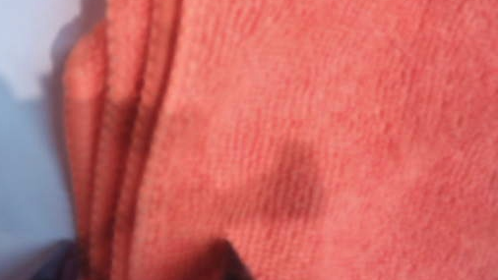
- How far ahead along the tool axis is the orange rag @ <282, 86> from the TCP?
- 2.0cm
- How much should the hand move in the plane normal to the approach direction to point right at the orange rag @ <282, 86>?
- Right: 2.9cm, then up: 3.1cm
